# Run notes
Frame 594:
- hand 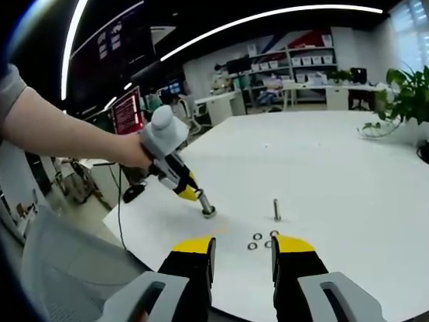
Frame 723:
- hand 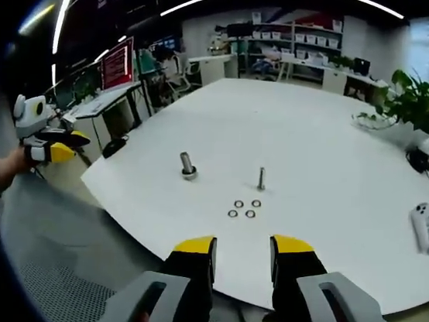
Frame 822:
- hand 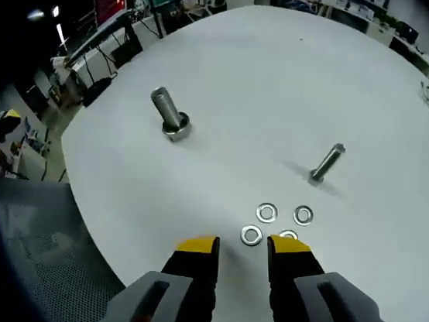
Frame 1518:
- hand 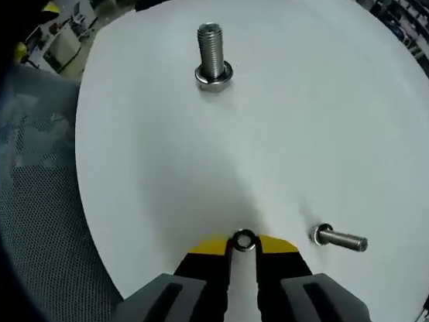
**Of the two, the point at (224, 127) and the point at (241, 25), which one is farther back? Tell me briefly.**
I'd go with the point at (241, 25).

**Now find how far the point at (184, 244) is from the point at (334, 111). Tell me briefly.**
0.2 m

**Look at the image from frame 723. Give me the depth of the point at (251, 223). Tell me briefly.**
Depth: 0.3 m.

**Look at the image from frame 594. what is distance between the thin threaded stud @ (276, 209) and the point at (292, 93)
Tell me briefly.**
Close to 4.7 m.

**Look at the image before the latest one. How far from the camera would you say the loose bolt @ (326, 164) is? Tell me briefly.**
Maybe 0.1 m.

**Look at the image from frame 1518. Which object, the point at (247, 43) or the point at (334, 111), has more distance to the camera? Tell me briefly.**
The point at (247, 43) is more distant.

